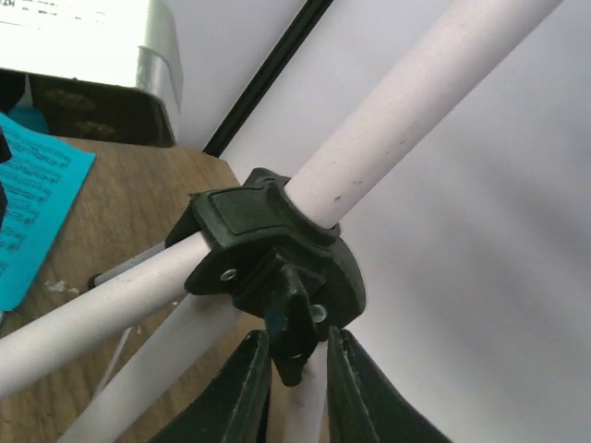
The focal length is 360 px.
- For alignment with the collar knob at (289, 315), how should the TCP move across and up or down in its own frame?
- Move 0.3 centimeters left and 1.5 centimeters up to align with the collar knob at (289, 315).
